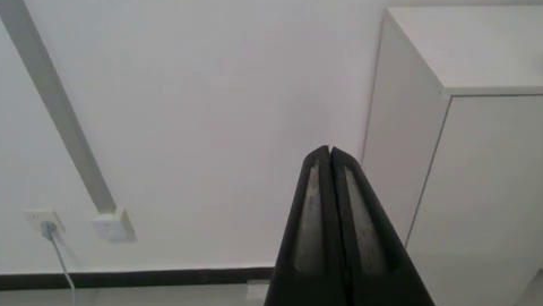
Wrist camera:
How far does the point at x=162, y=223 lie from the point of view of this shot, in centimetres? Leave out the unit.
93.6
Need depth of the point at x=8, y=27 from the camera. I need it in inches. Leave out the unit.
25.0
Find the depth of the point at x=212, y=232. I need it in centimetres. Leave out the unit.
95.7
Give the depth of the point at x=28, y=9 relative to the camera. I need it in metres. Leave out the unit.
0.638
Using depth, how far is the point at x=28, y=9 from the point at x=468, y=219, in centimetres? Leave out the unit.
76.6
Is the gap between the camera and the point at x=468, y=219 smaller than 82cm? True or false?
true
